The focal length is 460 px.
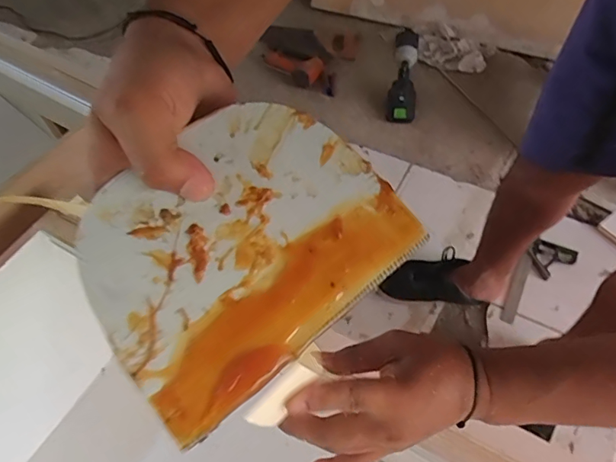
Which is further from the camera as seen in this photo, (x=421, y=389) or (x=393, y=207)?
(x=421, y=389)

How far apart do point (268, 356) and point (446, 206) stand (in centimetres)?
103.8

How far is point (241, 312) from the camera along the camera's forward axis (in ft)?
0.70

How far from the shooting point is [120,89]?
0.655 feet

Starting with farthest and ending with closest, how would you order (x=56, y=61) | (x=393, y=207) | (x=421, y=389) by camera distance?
1. (x=56, y=61)
2. (x=421, y=389)
3. (x=393, y=207)

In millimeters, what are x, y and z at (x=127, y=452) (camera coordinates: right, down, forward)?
(-366, 450, 951)

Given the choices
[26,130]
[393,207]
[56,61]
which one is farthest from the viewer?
[56,61]

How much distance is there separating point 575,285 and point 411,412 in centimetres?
89.4

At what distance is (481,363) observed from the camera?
32.8 centimetres

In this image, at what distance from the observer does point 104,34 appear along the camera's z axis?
1.78 metres

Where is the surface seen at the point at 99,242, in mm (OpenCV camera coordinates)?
(-96, 5, 215)

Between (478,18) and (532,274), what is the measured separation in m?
0.88

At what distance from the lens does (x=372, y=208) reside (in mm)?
230

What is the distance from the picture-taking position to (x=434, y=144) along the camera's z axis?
131.5 cm

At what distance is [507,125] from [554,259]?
1.493 ft

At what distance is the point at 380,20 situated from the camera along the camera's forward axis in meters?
1.61

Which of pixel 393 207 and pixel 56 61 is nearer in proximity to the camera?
pixel 393 207

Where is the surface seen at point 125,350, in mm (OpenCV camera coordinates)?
(-80, 52, 205)

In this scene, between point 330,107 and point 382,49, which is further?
point 382,49

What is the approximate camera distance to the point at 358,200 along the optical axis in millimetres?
230

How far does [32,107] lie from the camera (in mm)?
1291

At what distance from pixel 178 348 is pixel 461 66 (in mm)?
1427

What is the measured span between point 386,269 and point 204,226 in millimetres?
90
